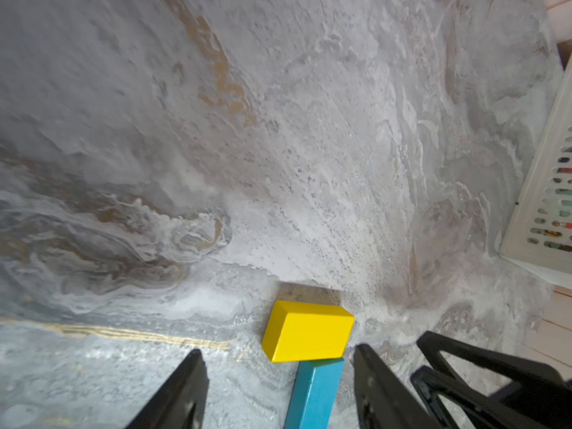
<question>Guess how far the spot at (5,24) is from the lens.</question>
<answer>approx. 7.3 centimetres</answer>
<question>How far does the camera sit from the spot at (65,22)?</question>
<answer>approx. 8.0 centimetres</answer>
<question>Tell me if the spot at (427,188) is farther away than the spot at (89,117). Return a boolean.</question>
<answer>true</answer>
